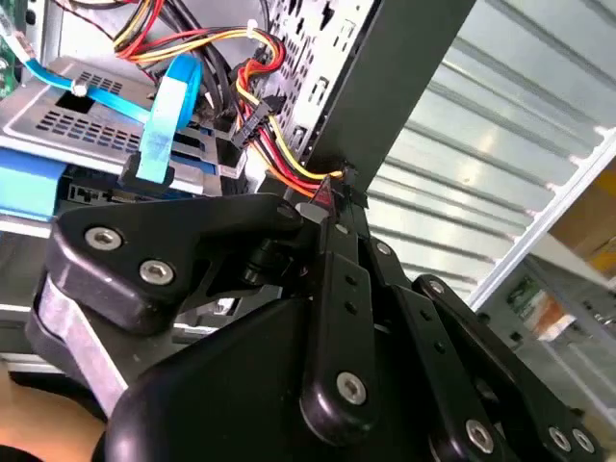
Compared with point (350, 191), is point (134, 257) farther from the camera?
No.

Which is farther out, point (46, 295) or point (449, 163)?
Point (449, 163).

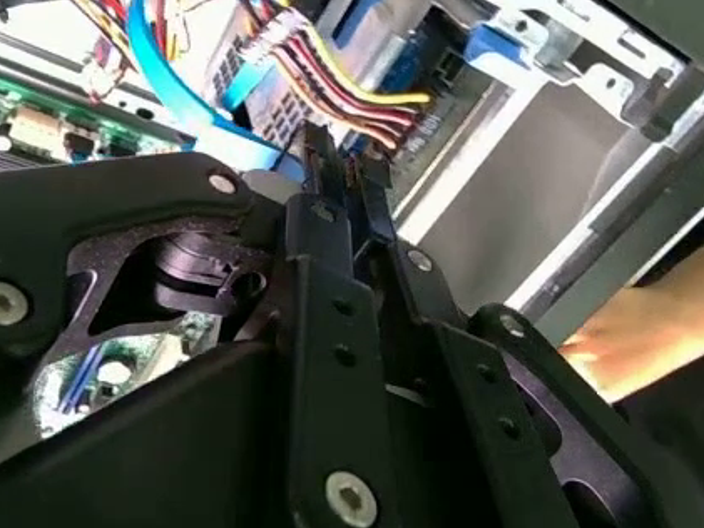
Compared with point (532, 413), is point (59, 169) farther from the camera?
No.

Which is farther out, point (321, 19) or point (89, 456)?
Point (321, 19).

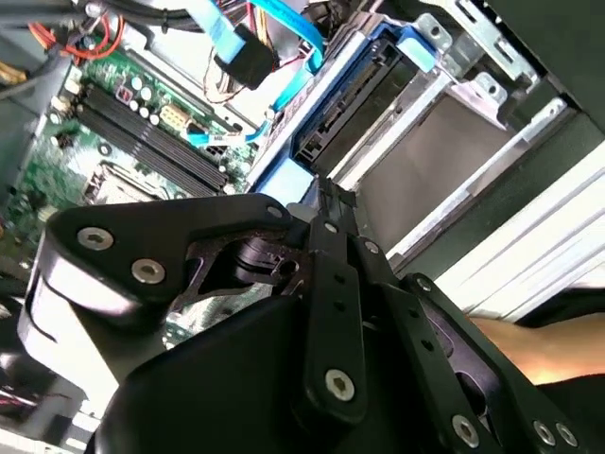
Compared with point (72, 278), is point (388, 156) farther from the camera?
Yes.

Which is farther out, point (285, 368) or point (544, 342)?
Point (544, 342).

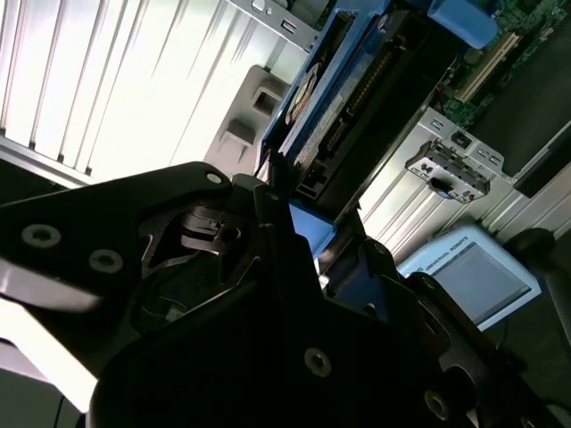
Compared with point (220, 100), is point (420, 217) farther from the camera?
Yes.

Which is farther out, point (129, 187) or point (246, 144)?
Point (246, 144).

